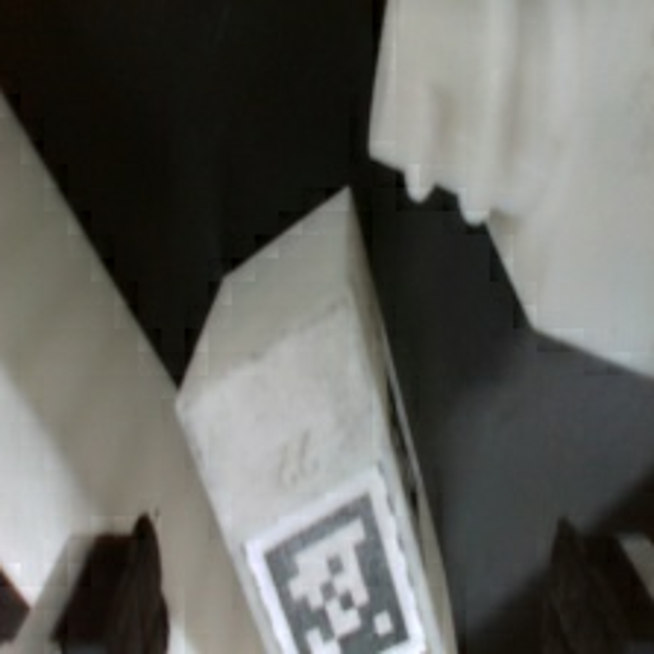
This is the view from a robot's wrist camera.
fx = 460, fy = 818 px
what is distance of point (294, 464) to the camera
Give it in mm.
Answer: Depth: 77 mm.
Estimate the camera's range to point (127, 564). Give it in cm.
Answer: Around 6.9 cm.
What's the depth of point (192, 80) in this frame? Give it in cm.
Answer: About 9.1 cm from the camera.
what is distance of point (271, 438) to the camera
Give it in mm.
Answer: Estimated at 76 mm.
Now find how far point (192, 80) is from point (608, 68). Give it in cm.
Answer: Around 7.1 cm, point to point.
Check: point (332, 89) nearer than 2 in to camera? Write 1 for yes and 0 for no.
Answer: 0
